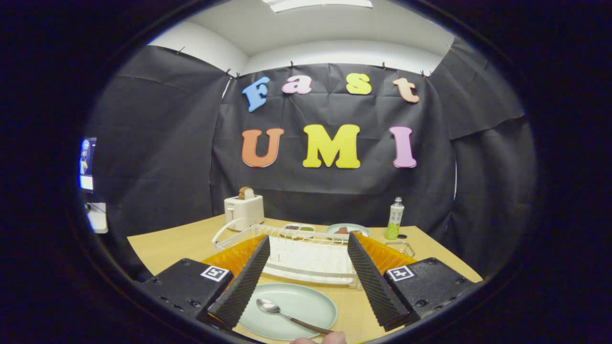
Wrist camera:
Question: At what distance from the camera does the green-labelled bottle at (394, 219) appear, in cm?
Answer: 57.0

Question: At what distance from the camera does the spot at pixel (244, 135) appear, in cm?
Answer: 100.5

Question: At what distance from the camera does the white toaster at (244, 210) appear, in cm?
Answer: 61.0

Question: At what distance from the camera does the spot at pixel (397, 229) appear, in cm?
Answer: 56.4

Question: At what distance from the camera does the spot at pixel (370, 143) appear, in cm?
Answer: 88.0

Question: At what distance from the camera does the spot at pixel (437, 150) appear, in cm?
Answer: 78.2

